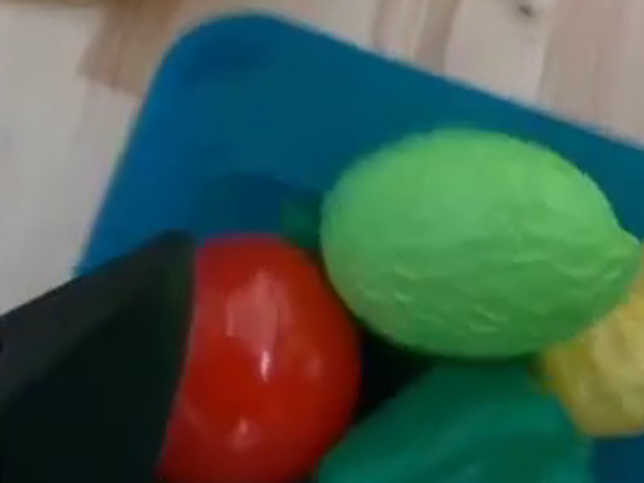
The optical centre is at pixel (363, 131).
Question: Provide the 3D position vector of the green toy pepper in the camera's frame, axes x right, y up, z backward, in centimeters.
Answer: (1.9, -6.5, -14.7)

